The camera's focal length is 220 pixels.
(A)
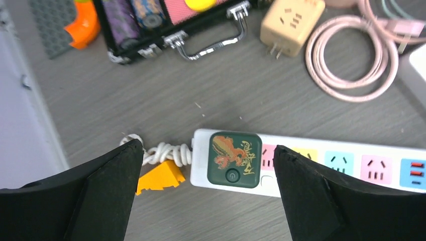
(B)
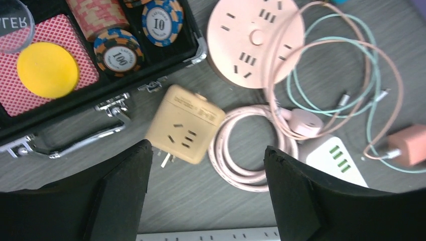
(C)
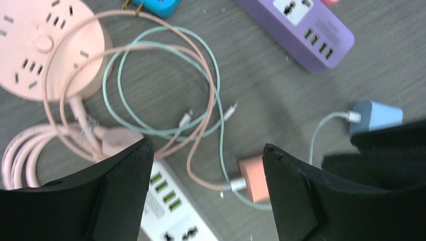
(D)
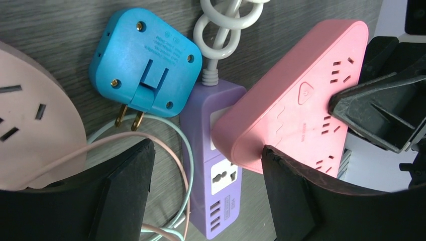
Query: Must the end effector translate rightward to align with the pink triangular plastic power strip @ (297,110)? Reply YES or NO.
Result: YES
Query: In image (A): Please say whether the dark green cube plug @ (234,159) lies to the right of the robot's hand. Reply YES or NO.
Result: YES
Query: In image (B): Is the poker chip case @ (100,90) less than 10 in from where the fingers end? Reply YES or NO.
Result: YES
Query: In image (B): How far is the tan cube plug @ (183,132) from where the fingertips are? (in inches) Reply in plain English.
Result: The separation between the fingertips and the tan cube plug @ (183,132) measures 2.0 in.
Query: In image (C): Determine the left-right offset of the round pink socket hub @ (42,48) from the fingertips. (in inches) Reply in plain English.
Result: Seen from the wrist camera, the round pink socket hub @ (42,48) is offset from the fingertips by 5.7 in to the left.
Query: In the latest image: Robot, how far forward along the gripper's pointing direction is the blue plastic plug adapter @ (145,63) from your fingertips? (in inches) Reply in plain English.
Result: Along where the gripper points, the separation between its tips and the blue plastic plug adapter @ (145,63) is 1.1 in.
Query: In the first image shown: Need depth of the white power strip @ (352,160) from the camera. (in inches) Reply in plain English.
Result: In camera coordinates, the white power strip @ (352,160) has a depth of 10.3 in.
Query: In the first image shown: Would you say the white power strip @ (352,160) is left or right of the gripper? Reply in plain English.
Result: To reach the white power strip @ (352,160), the hand has to go right.
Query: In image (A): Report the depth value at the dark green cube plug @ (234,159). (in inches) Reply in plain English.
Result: Along the camera's viewing axis, the dark green cube plug @ (234,159) is 9.0 in out.
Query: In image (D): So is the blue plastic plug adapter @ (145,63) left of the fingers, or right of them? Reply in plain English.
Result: Aligning the TCP with the blue plastic plug adapter @ (145,63) requires a shift to the left.
